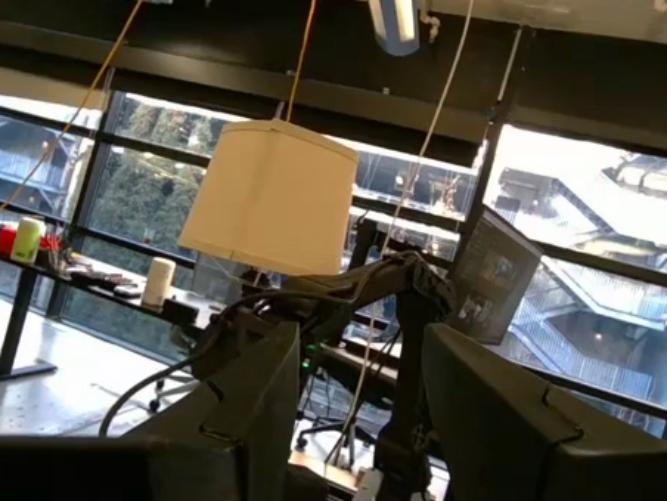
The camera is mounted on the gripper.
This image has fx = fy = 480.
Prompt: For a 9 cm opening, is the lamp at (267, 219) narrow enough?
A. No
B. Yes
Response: A

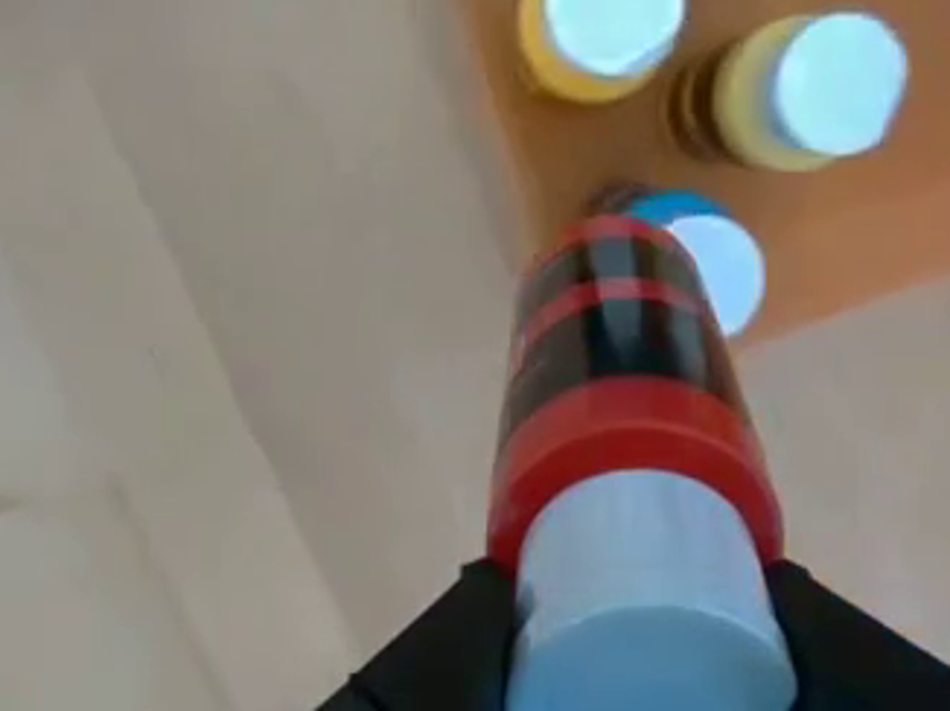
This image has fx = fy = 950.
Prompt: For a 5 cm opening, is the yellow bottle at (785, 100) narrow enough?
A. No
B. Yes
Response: B

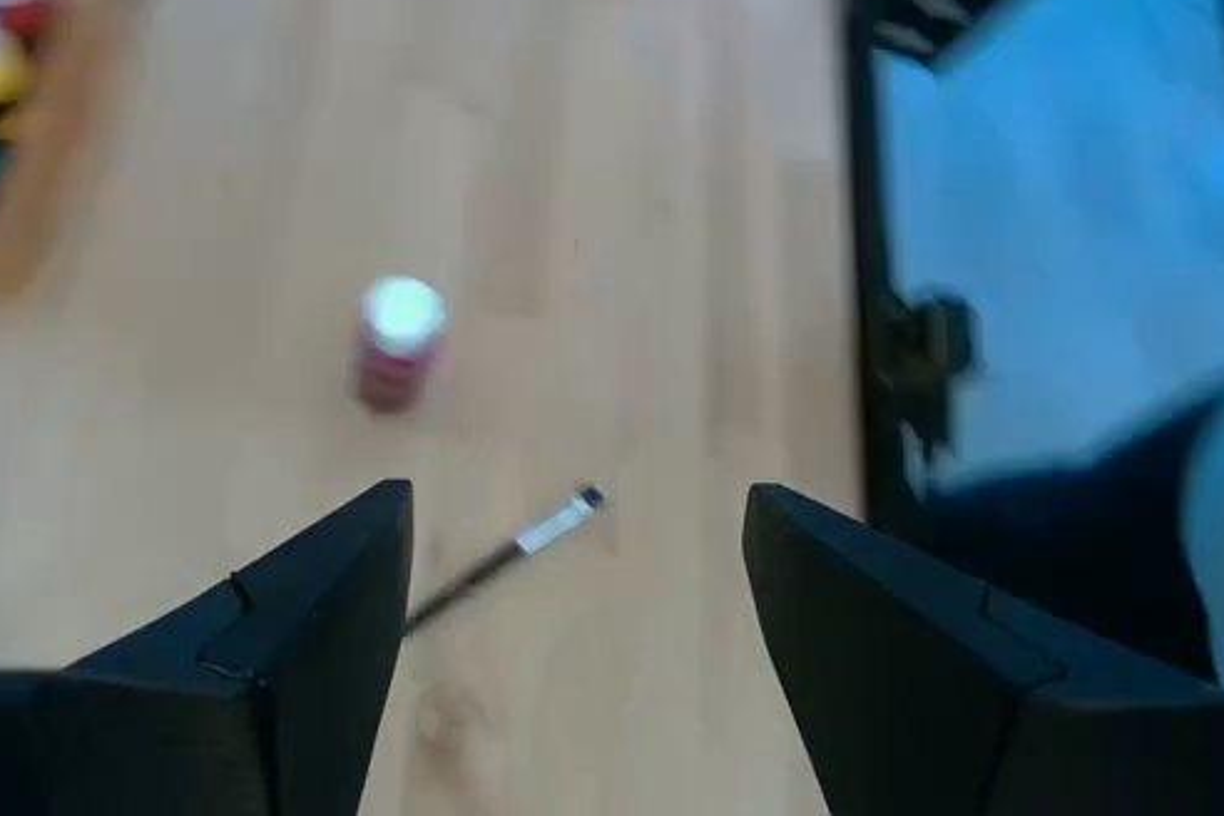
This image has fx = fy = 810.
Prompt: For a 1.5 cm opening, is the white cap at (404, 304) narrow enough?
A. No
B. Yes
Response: A

